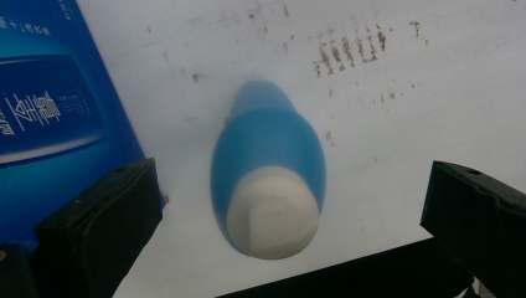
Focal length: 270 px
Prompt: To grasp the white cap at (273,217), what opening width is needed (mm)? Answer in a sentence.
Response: To fit around the white cap at (273,217), the fingers should spread 31mm.

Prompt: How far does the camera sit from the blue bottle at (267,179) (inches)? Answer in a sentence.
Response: In camera coordinates, the blue bottle at (267,179) has a depth of 3.7in.

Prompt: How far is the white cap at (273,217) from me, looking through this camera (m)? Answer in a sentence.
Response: Along the camera's viewing axis, the white cap at (273,217) is 0.087m out.

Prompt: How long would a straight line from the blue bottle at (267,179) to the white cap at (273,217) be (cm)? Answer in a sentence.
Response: In the real scene, the blue bottle at (267,179) and the white cap at (273,217) are separated by 1.3cm, point to point.

